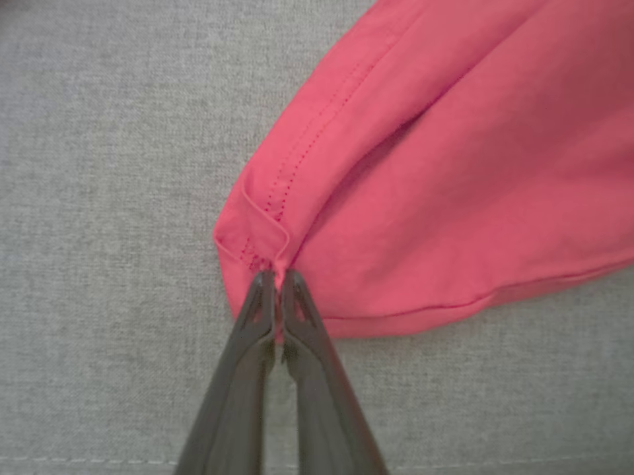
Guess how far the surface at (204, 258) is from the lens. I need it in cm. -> 10.2cm
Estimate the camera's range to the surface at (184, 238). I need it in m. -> 0.103m
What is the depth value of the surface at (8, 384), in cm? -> 8.4cm
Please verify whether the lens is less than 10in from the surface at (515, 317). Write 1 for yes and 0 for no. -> 1
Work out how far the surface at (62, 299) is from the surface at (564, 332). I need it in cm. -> 17.2cm
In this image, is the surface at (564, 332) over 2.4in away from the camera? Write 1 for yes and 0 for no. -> 1
